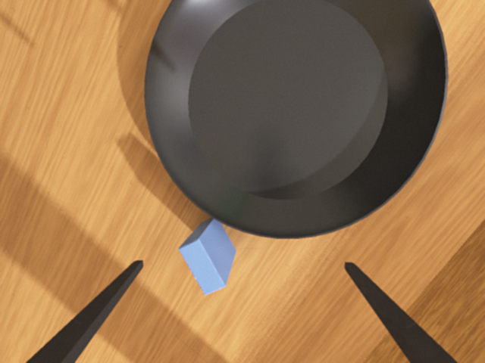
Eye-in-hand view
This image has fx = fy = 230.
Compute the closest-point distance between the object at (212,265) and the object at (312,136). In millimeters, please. 6
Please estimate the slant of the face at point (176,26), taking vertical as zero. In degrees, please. 44
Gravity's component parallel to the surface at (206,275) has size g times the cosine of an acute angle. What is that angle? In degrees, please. 90
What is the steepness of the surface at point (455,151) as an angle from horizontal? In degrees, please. 0
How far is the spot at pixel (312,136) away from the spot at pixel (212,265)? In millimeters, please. 132
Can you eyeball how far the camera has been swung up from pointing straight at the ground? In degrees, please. 10
